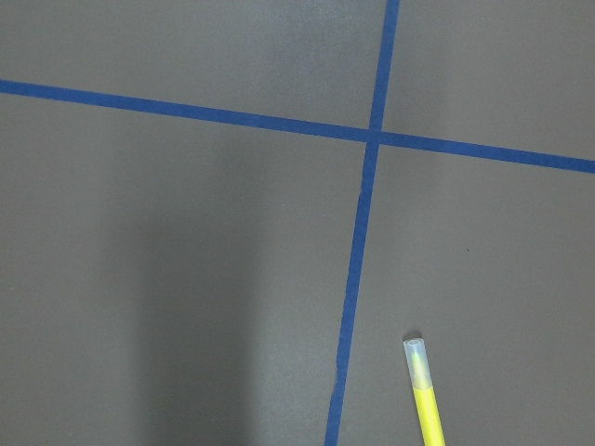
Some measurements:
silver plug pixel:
silver plug not visible
